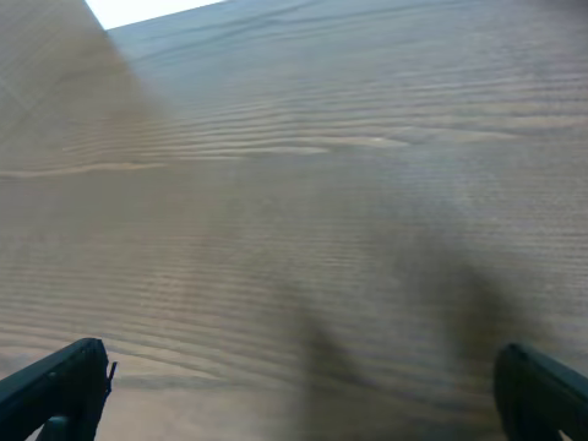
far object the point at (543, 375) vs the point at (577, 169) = point at (577, 169)
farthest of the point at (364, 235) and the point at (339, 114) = point at (339, 114)
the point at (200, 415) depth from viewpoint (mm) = 218
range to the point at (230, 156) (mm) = 354
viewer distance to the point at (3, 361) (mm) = 286
